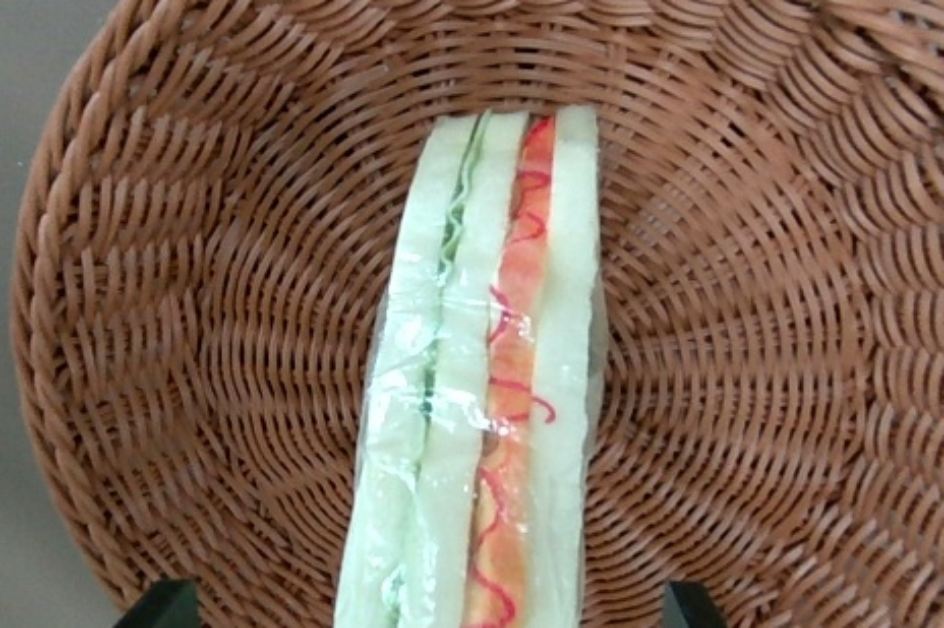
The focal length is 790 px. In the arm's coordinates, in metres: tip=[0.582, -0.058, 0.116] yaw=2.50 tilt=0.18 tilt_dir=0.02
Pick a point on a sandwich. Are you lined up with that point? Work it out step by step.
Sandwich: pixel (473, 431)
Spot straight below the gripper: (437, 592)
Gap right in the image ≈ 0.005 m
Gap up in the image ≈ 0.030 m
Image right, in the arm's axes = (cos(yaw), sin(yaw)) = (cos(2.50), sin(2.50)) = (-0.801, 0.598)
Image up, in the arm's axes = (-sin(yaw), cos(yaw)) = (-0.598, -0.801)
Move = gap right · image right + gap up · image up = 0.005 · (-0.801, 0.598) + 0.030 · (-0.598, -0.801) = (-0.022, -0.021) m
Target = tip + move = (0.582, -0.058) + (-0.022, -0.021) = (0.560, -0.079) m
Length of the move = √((-0.022)² + (-0.021)²) = 0.030 m
Lined up (within 0.02 m)? 0.030 ≥ 0.02, so no
